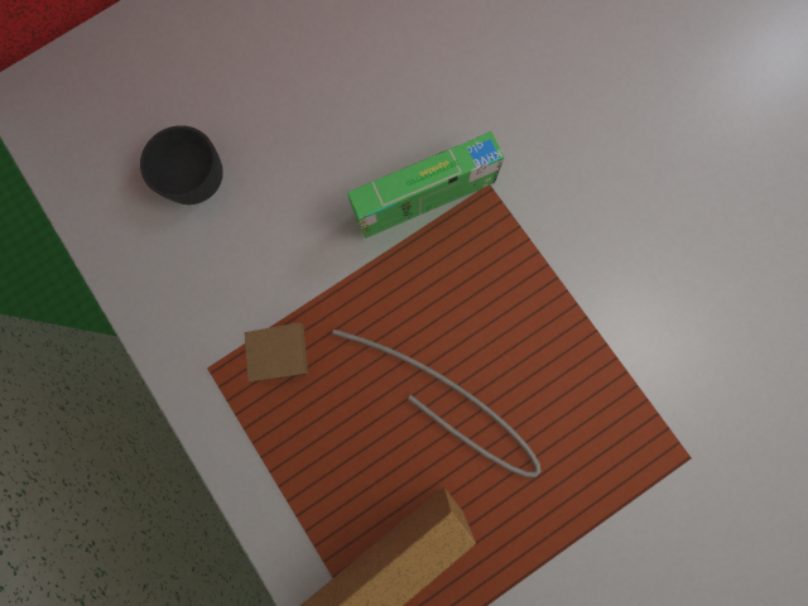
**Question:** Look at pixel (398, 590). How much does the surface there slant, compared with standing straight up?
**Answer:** 90 degrees

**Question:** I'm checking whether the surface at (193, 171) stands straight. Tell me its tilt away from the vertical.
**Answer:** 90 degrees

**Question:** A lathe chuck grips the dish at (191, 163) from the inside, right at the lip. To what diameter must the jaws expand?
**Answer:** 6.2 cm

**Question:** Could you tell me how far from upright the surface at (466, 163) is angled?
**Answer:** 89 degrees

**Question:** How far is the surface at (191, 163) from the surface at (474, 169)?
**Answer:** 26.6 cm

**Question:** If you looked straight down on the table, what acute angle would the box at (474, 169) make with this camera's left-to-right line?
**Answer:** 24 degrees

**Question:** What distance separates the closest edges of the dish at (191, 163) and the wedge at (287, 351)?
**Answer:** 12.9 cm

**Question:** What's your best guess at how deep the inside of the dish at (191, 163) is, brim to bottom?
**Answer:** 2.4 cm

